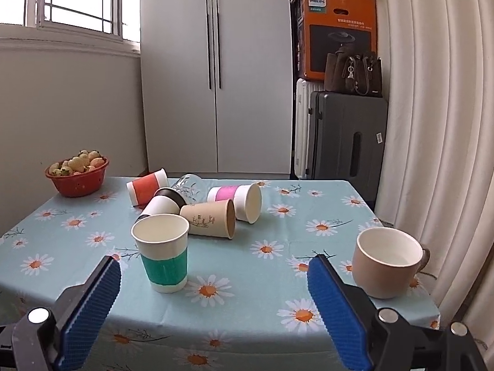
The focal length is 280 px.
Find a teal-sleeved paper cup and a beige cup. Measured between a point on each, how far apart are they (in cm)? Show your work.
Teal-sleeved paper cup: pixel (158, 243), depth: about 32.1 cm
Beige cup: pixel (387, 245), depth: about 34.5 cm
Difference in the image plane: about 32.2 cm
Depth difference = 34.5 - 32.1 = 2.4 cm
Straight-line distance = sqrt(difference in the image plane^2 + depth difference^2) = sqrt(32.2^2 + 2.4^2) = 32.3 cm
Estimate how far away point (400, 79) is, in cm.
102.1
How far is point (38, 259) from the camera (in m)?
0.422
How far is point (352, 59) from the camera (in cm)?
114.6
